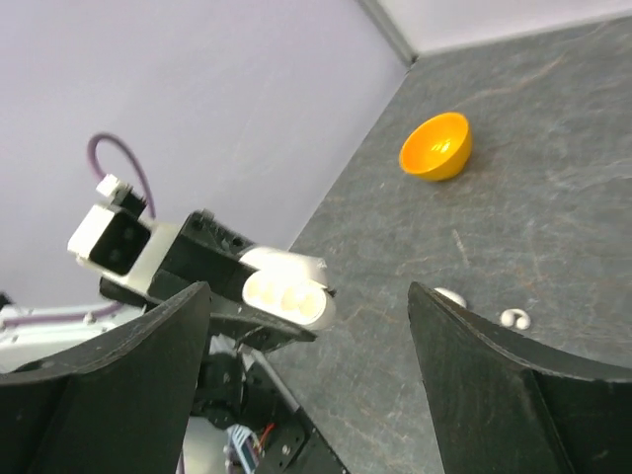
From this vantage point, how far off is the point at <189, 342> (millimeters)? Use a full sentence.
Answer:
From where the picture was taken, the point at <189, 342> is about 122 mm away.
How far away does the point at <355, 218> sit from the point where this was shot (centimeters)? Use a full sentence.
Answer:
In this image, the depth of the point at <355, 218> is roughly 71.1 cm.
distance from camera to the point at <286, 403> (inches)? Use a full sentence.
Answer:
Along the camera's viewing axis, the point at <286, 403> is 22.9 in out.
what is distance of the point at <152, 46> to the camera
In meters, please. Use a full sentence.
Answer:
Measured from the camera, the point at <152, 46> is 0.669 m away.
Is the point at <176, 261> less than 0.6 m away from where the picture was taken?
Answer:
yes
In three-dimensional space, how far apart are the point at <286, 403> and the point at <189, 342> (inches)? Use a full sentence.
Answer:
The straight-line distance between the point at <286, 403> and the point at <189, 342> is 20.0 in.
